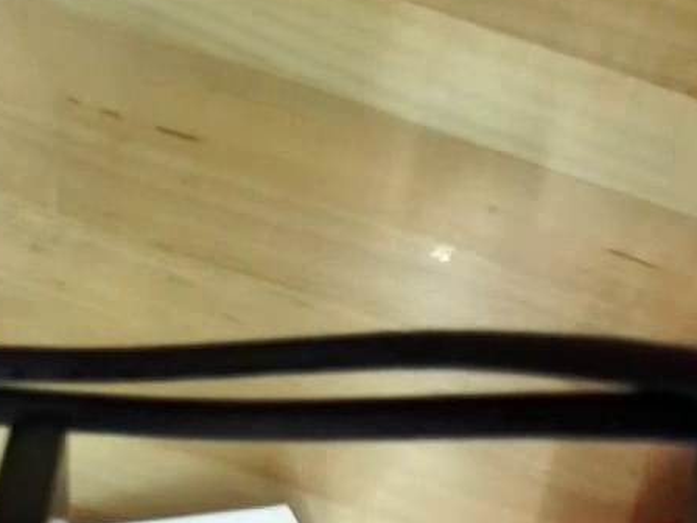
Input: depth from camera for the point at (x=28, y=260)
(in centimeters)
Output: 29.9 centimeters
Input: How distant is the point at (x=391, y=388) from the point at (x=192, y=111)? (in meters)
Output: 0.091 meters
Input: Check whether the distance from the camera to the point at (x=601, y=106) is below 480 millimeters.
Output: yes
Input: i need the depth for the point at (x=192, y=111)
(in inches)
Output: 11.5 inches
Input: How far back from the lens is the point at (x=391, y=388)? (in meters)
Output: 0.312 meters
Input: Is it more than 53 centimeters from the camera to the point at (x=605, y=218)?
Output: no
